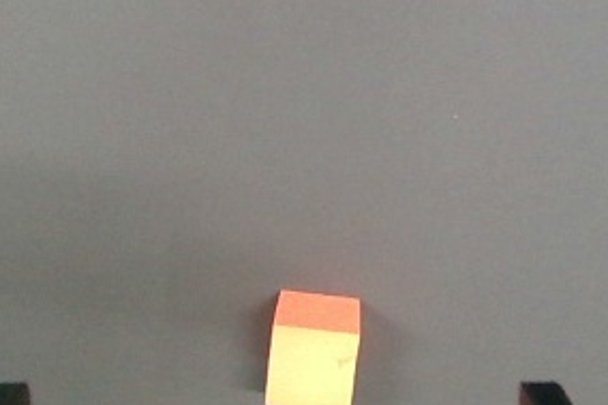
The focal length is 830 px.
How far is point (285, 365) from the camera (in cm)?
57.8
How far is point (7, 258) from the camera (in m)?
0.635
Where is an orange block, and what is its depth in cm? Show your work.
Position in the image: (315, 339)
Edge pixels: (270, 347), (355, 358)
Size in pixels = √((355 − 270)² + (358 − 347)²) = 86 px
True size ≈ 5.9 cm
Depth = focal length × true size / size in pixels = 830 × 5.9 / 86 = 56.9 cm
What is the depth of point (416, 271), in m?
0.623
